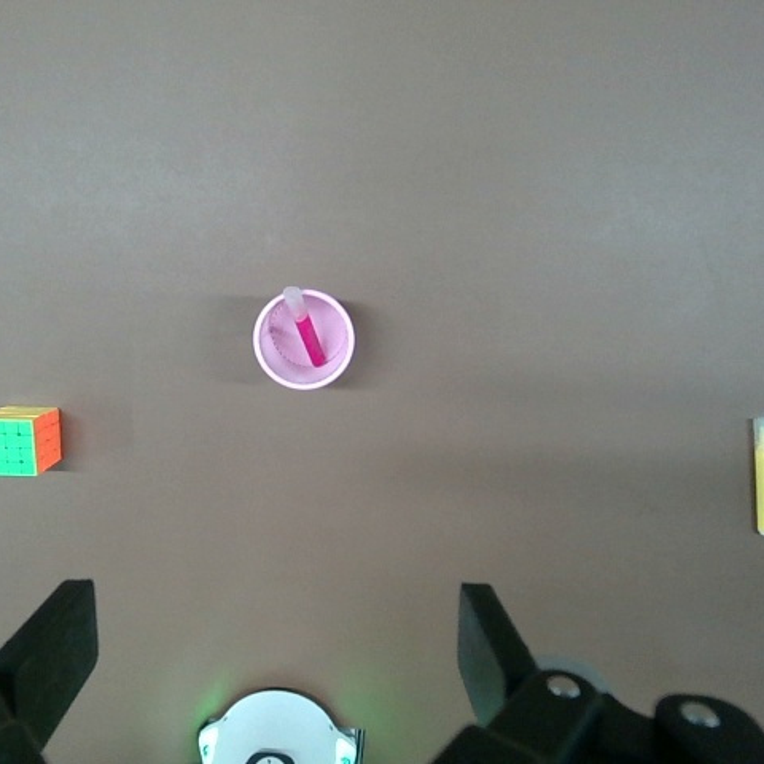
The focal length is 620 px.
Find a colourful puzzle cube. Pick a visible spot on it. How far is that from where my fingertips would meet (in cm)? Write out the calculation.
Where the fingertips would meet: at (277, 622), depth ≈ 16.4 cm
Colourful puzzle cube: at (16, 436), depth ≈ 61.9 cm
Ahead = object depth - fingertip depth = 61.9 - 16.4 = 45.5 cm
Right of the fingertips ≈ -29.2 cm
Down from the fingertips ≈ -1.4 cm
Distance = √(ahead² + right² + down²) = √(45.5² + (-29.2)² + (-1.4)²) = 54.1 cm
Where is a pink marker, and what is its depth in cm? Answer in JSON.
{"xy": [292, 295], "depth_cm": 53.3}
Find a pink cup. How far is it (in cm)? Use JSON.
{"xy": [277, 343], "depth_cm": 63.9}
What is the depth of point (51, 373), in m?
0.664
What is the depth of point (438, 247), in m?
0.623
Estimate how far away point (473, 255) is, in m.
0.624
